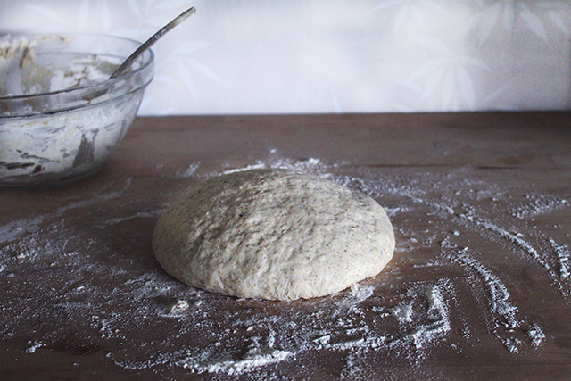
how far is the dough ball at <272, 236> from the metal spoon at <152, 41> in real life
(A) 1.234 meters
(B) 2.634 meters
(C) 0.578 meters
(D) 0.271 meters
D
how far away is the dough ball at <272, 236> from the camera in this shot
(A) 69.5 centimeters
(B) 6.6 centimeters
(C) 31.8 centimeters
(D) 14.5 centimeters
A
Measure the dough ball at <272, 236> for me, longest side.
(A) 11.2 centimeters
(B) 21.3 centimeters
B
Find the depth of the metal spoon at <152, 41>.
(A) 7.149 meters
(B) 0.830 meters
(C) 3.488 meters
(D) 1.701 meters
B
